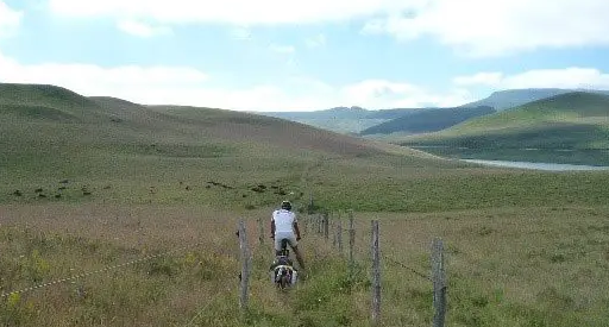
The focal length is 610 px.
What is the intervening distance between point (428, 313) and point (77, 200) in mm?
43257

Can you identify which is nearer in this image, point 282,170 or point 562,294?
point 562,294

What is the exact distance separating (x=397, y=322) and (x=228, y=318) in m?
2.71

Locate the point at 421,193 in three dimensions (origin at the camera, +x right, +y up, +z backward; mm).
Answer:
(11009, -2816, -57315)

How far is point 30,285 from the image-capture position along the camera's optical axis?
9225mm

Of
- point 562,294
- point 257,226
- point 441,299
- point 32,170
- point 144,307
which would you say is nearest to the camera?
point 441,299

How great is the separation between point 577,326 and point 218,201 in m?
41.8

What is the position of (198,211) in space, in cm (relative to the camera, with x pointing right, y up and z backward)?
(-739, -332, -4231)

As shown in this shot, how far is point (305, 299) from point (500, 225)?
24.6 meters

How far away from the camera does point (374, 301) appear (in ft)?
32.2

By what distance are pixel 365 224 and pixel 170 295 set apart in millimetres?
27901

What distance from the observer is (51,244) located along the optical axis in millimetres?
13424

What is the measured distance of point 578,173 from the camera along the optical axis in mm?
67656

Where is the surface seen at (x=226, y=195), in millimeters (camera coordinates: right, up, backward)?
(-6807, -2828, -53345)

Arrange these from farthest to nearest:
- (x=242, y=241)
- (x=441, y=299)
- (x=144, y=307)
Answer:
1. (x=242, y=241)
2. (x=144, y=307)
3. (x=441, y=299)

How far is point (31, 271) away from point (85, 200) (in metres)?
41.1

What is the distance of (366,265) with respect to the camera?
49.9 ft

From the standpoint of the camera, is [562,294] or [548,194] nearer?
[562,294]

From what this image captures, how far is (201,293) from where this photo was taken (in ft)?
35.8

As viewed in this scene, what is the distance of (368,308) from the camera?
10.5m

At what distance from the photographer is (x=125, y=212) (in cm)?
3577

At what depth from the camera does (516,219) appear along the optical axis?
37630mm

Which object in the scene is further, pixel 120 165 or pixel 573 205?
pixel 120 165
